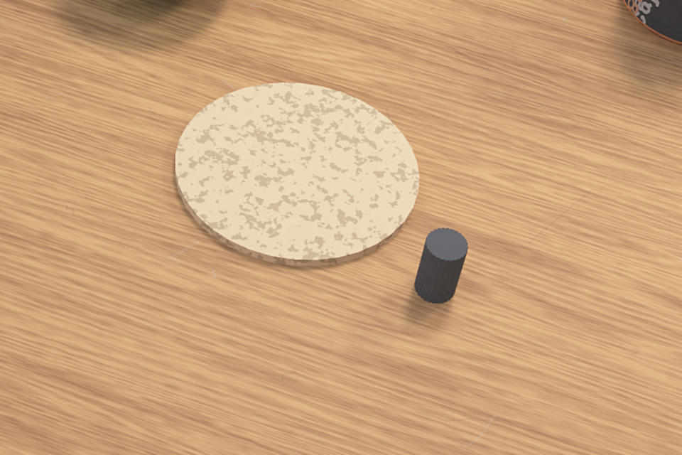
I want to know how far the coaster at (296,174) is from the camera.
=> 20.9 inches
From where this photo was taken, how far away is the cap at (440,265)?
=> 18.9 inches
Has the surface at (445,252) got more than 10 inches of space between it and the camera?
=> Yes
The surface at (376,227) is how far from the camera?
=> 20.3 inches
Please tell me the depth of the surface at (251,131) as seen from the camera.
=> 21.4 inches
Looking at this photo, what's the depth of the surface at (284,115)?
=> 21.8 inches
